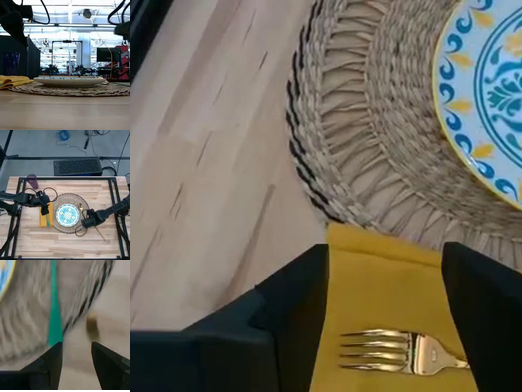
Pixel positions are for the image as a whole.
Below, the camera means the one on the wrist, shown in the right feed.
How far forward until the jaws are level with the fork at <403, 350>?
About 8 cm.
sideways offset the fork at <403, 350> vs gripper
About 2 cm right.
